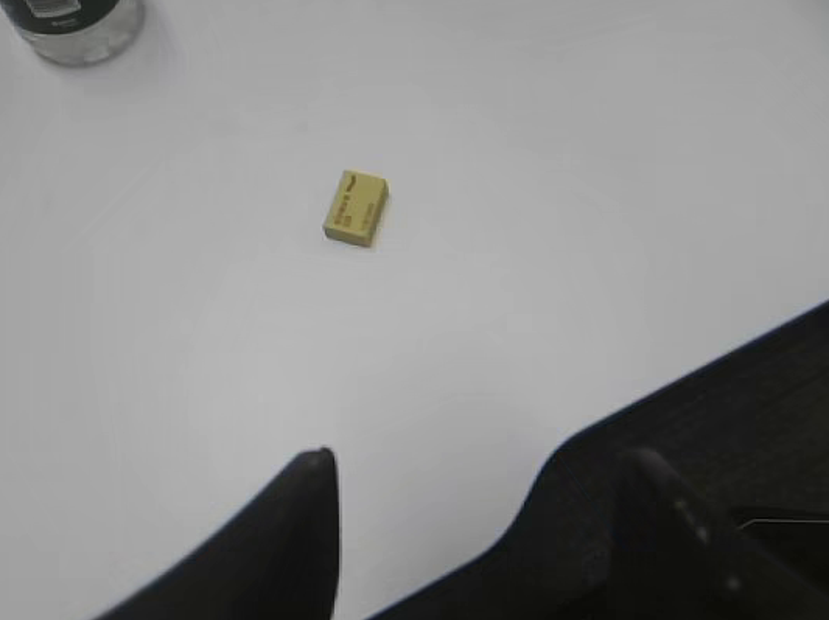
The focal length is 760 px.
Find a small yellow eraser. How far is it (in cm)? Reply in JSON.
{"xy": [361, 195], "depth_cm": 35.4}
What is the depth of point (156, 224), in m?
0.357
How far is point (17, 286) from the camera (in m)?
0.343
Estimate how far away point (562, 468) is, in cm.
99.0
